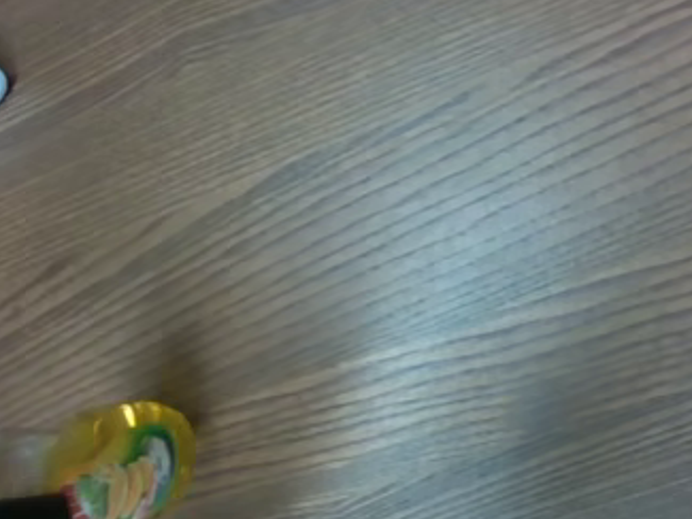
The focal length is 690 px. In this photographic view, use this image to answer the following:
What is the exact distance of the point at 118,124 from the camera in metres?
0.435

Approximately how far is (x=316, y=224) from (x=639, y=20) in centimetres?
20.6

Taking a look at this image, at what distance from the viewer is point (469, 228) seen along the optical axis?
1.245 feet

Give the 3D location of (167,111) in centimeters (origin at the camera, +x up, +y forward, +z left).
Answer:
(9.0, 42.8, 10.8)

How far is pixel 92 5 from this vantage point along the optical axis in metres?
0.445

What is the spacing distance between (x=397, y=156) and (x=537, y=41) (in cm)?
9.8

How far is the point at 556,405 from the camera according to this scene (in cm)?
36.1

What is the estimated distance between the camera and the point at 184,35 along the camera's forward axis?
0.429m

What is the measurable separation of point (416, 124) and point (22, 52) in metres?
0.262

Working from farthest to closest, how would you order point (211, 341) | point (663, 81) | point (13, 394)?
point (13, 394) → point (211, 341) → point (663, 81)

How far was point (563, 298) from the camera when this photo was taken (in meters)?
0.365

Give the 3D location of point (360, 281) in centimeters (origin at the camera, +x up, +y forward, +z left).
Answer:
(-1.3, 39.1, -0.9)

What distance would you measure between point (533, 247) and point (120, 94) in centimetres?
26.7

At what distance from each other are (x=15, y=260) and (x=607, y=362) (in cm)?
36.2

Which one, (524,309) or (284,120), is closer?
(524,309)

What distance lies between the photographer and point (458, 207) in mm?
382

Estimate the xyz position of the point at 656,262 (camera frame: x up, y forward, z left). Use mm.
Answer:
(-2, 356, -162)

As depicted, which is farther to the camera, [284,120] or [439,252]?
[284,120]

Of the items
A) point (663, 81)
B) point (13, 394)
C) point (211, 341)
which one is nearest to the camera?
point (663, 81)

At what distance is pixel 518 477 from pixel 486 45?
0.237m

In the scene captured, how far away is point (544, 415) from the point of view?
1.187 ft

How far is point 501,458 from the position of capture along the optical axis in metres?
0.365
